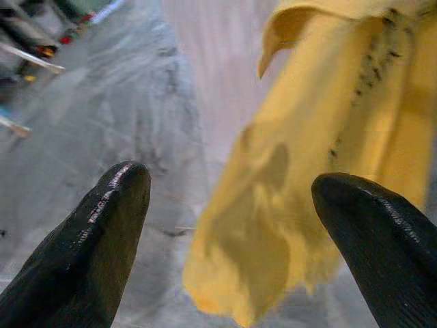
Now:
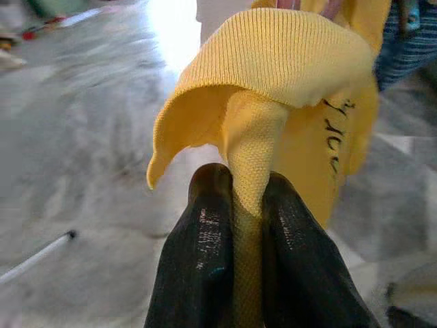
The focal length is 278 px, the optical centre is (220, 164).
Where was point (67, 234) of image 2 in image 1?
hidden
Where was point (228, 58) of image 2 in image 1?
moved
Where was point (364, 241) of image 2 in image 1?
hidden
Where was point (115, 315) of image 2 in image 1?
[140, 307]
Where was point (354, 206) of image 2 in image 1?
hidden
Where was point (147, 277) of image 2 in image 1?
[166, 273]
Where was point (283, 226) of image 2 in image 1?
on the gripper
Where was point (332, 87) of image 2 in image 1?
moved
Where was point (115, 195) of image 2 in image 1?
hidden
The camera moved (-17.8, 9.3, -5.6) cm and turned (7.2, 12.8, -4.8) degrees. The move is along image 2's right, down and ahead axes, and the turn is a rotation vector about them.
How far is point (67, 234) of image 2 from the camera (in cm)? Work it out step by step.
In image 1: hidden, so can't triangulate
Depth by eye ~ 90.7 cm
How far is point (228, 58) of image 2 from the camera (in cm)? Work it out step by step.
In image 1: it moved, so can't triangulate
Depth by eye ~ 8.4 cm
